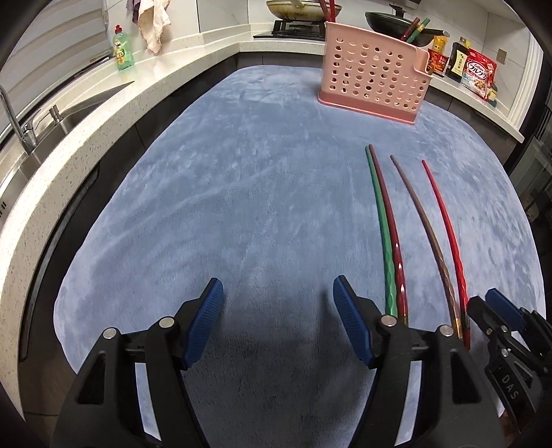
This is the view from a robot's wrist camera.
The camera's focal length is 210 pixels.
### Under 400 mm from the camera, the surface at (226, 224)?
yes

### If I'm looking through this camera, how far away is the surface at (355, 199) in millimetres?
~188 mm

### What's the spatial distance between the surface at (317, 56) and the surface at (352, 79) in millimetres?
~412 mm

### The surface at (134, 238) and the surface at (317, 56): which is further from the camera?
the surface at (317, 56)

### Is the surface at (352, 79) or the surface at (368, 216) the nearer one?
the surface at (368, 216)

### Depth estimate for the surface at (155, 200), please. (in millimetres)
~186 mm

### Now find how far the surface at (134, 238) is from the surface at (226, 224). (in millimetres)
~90 mm

